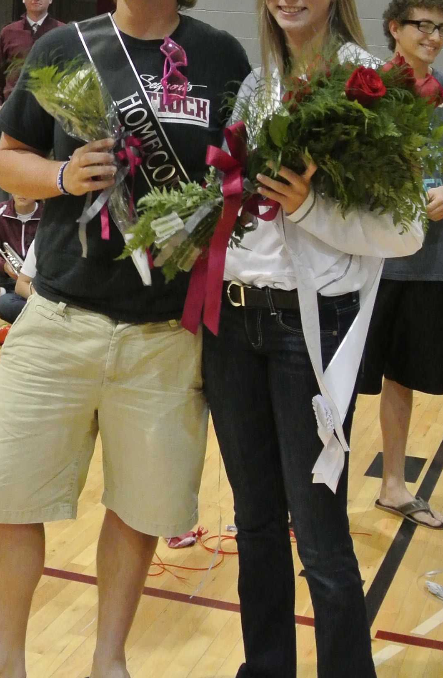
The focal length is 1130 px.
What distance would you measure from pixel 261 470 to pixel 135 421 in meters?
0.27

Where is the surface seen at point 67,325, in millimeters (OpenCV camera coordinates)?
(-308, -28, 2261)

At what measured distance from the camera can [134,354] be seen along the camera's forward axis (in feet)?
7.39

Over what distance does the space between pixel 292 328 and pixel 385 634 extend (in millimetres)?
1191

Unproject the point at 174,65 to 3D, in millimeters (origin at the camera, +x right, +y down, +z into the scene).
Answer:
(-91, -530, 2181)

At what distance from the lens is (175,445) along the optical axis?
7.56 feet

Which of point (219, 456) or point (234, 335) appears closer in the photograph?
point (234, 335)

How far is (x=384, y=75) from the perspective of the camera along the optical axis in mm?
2049

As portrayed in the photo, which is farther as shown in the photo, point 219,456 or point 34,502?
point 219,456

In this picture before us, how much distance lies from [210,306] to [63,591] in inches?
51.4

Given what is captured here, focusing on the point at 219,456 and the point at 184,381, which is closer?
the point at 184,381

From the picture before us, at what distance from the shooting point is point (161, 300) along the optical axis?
2.26m

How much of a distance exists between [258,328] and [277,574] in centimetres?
54

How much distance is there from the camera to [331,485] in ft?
7.04

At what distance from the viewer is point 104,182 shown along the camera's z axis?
2.09 meters

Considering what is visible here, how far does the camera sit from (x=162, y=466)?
2300mm

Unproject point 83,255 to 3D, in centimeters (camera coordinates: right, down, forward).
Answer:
(-27, -16, 222)

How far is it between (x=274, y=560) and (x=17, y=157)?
3.18 feet

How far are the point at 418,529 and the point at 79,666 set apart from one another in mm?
1462

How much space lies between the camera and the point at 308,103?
1980 millimetres

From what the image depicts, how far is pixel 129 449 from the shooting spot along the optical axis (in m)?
2.32
